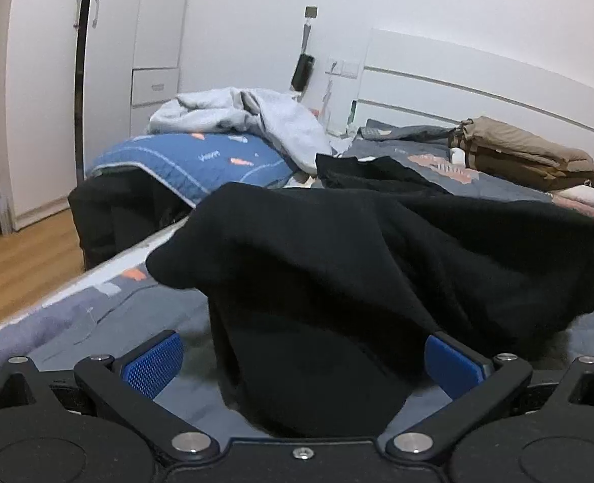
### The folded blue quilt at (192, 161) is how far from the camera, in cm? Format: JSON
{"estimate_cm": 74}

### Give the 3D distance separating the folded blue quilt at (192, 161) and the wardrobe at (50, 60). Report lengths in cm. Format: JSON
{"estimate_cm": 113}

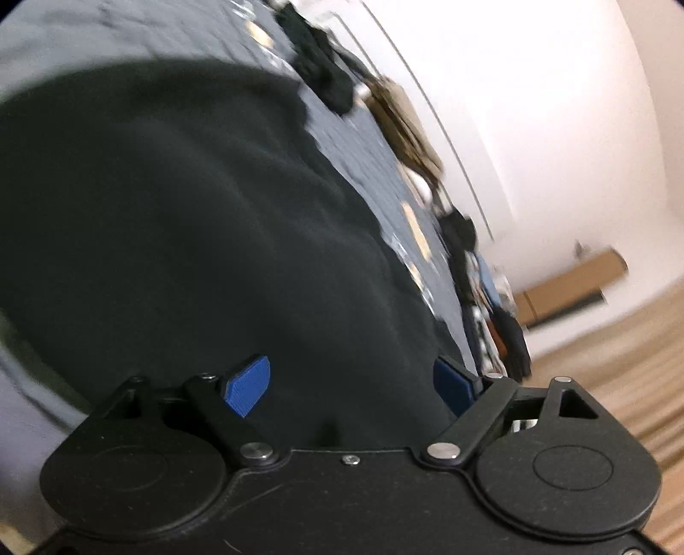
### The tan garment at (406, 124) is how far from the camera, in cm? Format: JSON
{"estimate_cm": 133}

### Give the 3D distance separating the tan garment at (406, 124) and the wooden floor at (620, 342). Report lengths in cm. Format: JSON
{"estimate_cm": 175}

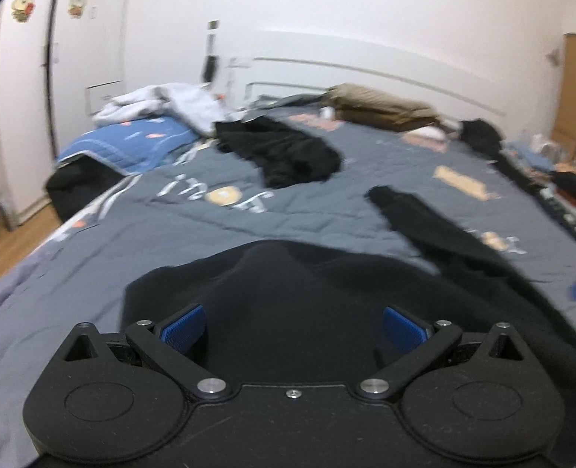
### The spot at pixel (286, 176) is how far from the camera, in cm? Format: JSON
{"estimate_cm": 56}

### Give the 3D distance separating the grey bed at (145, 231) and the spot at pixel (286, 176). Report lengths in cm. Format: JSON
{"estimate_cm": 30}

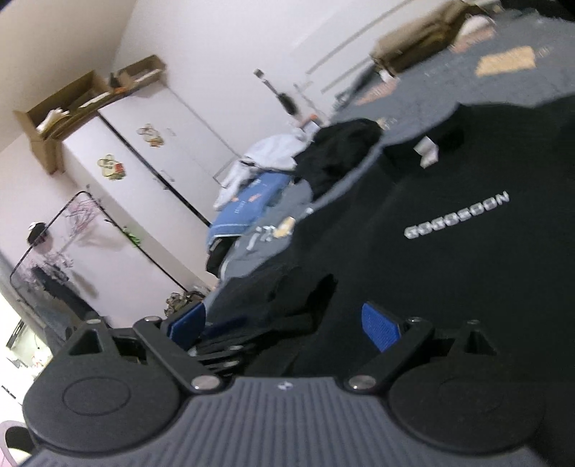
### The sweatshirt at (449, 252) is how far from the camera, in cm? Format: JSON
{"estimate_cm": 23}

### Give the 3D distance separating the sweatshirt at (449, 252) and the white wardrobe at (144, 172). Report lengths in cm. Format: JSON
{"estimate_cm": 210}

